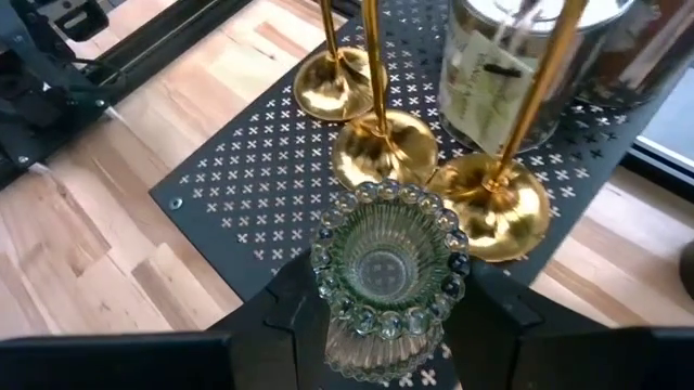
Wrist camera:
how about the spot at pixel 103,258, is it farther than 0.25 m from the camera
yes

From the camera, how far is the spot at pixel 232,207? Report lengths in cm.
It's 22.1 cm away.

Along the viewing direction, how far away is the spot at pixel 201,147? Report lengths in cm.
About 24.4 cm.

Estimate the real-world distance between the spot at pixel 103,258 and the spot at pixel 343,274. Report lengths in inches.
Roughly 15.3 in in a straight line.

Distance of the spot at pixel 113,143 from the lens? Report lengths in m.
Its depth is about 0.435 m.

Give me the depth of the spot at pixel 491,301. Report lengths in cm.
6.8 cm.

